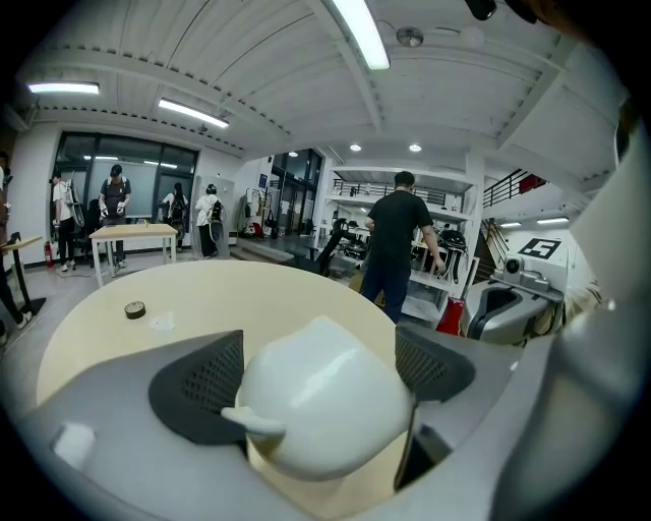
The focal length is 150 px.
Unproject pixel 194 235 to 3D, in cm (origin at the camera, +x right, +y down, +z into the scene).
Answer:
(-307.5, -52.8, 305.3)

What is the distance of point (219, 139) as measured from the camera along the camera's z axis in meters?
2.886

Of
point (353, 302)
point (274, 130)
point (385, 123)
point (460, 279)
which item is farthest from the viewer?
point (274, 130)

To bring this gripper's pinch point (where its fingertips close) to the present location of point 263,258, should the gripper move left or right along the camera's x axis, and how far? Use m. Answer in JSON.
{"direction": "left", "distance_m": 1.300}

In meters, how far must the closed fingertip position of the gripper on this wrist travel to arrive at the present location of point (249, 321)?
0.349

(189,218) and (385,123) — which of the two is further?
(189,218)

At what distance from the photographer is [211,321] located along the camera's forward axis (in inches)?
12.75

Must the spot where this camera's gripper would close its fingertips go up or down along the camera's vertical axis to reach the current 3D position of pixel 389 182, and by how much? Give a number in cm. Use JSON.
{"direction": "up", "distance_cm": 120.8}

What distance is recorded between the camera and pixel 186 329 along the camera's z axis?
0.879 feet

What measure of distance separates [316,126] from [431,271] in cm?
333.0

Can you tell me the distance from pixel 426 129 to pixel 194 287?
125.96 inches

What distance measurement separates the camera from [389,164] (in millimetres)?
5533

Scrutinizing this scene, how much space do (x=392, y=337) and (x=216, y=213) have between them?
3.363 meters

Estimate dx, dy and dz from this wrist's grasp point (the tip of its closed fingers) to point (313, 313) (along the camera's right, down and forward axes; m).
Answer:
(-0.034, 0.124, 0.351)

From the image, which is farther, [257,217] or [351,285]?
[257,217]

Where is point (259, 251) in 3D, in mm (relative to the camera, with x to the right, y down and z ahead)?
(-1567, -140, 3692)

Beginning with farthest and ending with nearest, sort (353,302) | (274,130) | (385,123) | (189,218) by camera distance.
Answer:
(189,218), (274,130), (385,123), (353,302)

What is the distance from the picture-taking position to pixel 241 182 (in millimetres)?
3904

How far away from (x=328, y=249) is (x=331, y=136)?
2.378 metres

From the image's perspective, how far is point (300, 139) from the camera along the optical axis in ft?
9.165

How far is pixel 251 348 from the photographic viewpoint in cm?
28.4

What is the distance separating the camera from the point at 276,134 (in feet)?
8.448

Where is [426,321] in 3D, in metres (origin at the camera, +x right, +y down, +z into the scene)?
(1.455, 0.888, 1.795)

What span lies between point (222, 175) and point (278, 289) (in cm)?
442.7

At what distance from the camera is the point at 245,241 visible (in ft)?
12.881

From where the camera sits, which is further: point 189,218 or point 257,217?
point 257,217

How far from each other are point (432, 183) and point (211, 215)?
372.2 cm
